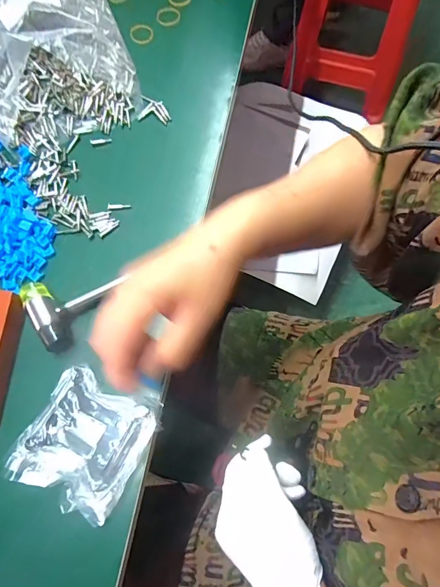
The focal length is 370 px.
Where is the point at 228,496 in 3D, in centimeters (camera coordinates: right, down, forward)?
(0.8, 18.2, 30.6)

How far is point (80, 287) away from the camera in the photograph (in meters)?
0.415

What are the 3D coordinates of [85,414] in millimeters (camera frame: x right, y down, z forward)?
(-131, 120, 348)

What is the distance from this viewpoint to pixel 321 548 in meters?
0.277

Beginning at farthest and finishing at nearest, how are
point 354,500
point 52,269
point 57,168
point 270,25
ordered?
point 270,25 → point 57,168 → point 52,269 → point 354,500

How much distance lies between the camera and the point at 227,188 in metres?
1.076

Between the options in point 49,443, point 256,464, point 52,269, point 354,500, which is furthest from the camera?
point 52,269

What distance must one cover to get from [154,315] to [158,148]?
30.1 centimetres

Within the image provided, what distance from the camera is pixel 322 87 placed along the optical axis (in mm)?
1449

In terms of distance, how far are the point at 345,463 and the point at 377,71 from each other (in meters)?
1.470

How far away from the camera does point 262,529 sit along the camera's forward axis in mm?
286

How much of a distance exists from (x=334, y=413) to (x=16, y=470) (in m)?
0.293

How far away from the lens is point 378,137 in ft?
1.214

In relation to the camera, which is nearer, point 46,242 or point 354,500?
point 354,500

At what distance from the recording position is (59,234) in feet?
1.421

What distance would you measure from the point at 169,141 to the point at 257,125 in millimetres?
667

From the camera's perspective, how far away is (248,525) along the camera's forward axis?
29.2 centimetres

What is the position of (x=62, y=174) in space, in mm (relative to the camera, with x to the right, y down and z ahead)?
(-186, -134, 463)

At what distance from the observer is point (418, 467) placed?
0.731 ft

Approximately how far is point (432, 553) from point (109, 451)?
267 mm

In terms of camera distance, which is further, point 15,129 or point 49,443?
point 15,129

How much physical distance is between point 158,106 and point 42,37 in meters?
0.136
